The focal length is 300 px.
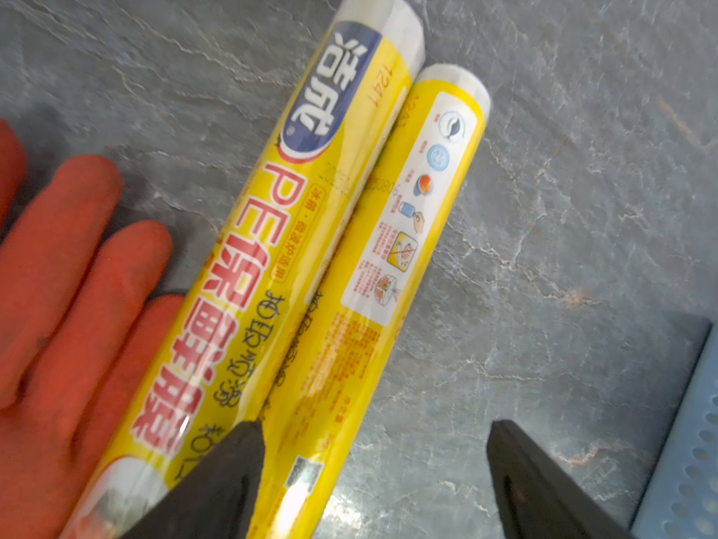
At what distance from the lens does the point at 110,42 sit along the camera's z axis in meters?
0.114

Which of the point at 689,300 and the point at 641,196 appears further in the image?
the point at 689,300

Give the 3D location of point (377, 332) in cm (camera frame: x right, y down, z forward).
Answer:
(0.7, 2.1, 10.9)

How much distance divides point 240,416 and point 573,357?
22.0cm

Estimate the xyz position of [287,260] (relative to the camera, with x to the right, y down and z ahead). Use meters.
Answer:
(-0.022, -0.003, 0.097)

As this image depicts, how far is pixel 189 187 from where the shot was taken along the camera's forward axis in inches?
4.92

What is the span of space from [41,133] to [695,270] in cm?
43.9

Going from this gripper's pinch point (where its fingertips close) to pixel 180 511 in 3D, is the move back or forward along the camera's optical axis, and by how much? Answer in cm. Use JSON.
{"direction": "back", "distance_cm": 3.0}

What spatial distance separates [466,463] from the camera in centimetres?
18.2

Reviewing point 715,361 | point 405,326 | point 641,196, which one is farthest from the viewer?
point 715,361

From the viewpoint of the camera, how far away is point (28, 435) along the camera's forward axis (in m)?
0.100

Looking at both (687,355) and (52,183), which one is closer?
(52,183)

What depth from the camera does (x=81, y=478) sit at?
0.109 metres

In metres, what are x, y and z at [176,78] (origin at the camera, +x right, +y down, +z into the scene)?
(-0.072, -0.071, 0.122)

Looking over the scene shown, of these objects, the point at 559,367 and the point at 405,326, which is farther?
the point at 559,367

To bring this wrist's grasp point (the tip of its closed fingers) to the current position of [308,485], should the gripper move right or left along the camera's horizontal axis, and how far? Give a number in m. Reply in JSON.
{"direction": "left", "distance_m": 0.020}

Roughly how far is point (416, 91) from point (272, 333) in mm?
100

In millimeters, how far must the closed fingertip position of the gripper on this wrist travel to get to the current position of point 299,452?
26

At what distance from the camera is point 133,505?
90 millimetres

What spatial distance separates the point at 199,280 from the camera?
96mm

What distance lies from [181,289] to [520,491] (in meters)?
0.135

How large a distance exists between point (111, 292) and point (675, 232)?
37.8 cm

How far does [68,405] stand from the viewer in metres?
0.104

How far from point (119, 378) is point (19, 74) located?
0.342 ft

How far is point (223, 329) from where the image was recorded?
0.303 ft

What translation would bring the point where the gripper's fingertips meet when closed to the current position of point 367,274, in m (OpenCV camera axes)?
(0.000, -0.048, 0.012)

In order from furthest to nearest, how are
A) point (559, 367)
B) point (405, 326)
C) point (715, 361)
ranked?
1. point (715, 361)
2. point (559, 367)
3. point (405, 326)
